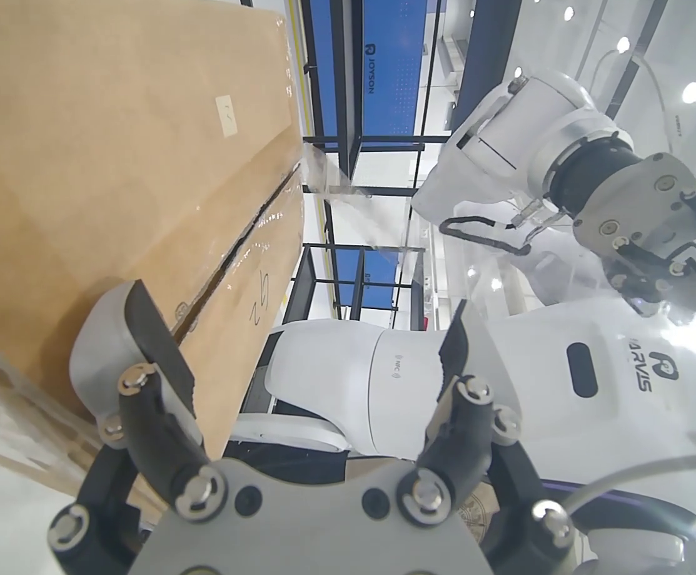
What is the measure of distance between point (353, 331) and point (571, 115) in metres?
0.396

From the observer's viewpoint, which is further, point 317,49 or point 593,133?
point 317,49

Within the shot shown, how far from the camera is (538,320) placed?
0.443 m

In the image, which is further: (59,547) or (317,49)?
(317,49)

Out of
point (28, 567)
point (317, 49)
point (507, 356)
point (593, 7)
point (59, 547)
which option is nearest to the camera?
point (59, 547)

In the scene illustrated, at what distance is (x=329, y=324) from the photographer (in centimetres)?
56.5

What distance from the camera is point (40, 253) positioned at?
0.072m

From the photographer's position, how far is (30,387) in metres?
0.071

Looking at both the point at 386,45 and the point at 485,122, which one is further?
the point at 386,45

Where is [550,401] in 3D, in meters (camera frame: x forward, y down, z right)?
(0.363, 0.133, 0.235)

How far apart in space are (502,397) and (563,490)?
370mm

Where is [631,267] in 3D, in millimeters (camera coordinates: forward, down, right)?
(195, -12, 176)

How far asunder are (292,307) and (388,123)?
7.191ft

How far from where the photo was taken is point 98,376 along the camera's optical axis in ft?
0.246

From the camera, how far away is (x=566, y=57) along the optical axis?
12.493 feet

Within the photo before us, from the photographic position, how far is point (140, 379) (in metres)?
0.073

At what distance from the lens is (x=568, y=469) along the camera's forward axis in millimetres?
333

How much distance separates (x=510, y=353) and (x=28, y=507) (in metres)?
0.532

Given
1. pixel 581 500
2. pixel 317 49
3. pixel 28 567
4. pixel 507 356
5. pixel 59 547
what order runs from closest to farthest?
pixel 59 547, pixel 28 567, pixel 581 500, pixel 507 356, pixel 317 49

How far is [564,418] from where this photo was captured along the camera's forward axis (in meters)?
0.348

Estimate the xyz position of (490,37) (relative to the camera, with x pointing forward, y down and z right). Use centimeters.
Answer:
(68.3, -56.2, 32.3)

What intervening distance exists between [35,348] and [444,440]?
0.372ft

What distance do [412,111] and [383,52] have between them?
55.1 cm
